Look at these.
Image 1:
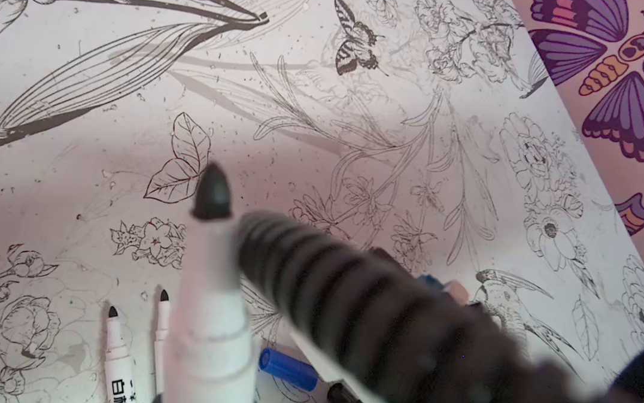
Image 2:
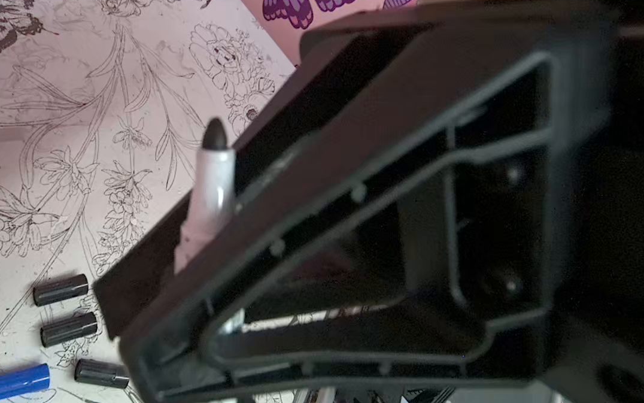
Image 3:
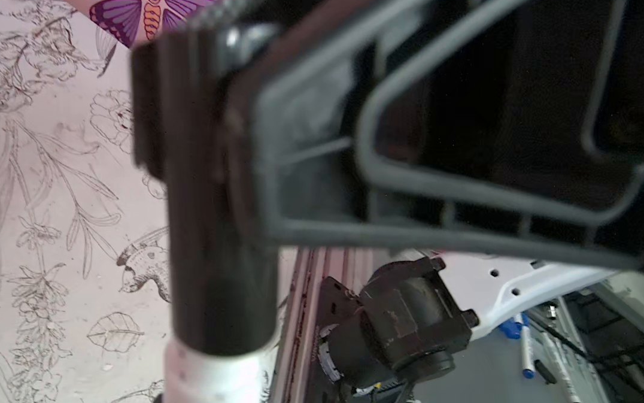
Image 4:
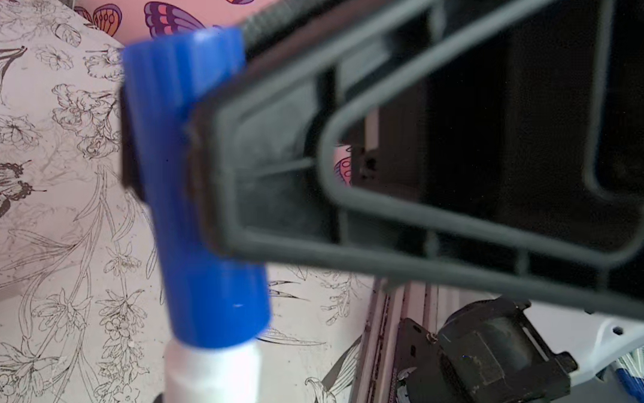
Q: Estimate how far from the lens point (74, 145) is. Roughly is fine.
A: 43 centimeters
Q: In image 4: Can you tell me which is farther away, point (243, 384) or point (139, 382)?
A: point (139, 382)
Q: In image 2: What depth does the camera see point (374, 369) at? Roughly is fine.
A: 9 centimeters
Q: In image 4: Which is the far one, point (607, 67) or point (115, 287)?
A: point (115, 287)
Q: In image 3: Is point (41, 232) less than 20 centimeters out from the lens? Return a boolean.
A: false
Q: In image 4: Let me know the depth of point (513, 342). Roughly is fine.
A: 38 centimeters
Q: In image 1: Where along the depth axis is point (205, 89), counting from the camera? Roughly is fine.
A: 28 centimeters
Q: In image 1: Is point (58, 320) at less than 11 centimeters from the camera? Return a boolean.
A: false
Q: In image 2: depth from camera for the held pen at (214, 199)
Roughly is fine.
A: 7 centimeters
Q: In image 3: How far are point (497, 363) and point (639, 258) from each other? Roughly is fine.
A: 68 centimeters
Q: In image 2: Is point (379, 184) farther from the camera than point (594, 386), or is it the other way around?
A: point (594, 386)
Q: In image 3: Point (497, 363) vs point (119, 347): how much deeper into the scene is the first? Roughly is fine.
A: 39 centimeters
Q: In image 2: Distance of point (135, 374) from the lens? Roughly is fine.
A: 6 centimeters
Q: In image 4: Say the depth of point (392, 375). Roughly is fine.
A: 48 centimeters
